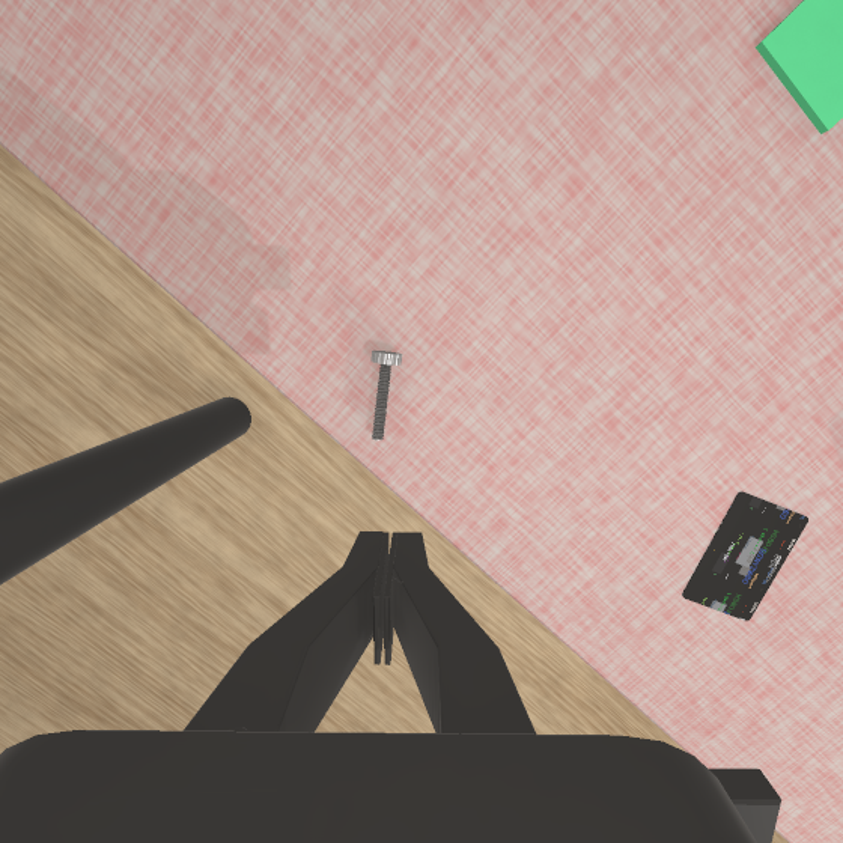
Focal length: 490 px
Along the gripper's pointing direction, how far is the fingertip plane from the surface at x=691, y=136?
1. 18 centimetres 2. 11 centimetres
1.
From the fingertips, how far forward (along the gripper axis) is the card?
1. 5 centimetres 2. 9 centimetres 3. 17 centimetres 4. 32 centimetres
3.
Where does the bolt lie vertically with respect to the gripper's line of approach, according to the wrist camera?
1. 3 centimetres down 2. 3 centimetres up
2.
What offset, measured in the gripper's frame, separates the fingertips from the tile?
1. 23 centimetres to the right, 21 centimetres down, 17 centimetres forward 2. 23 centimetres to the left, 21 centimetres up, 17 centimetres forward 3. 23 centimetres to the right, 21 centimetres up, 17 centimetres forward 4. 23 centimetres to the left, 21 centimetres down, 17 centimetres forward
3.
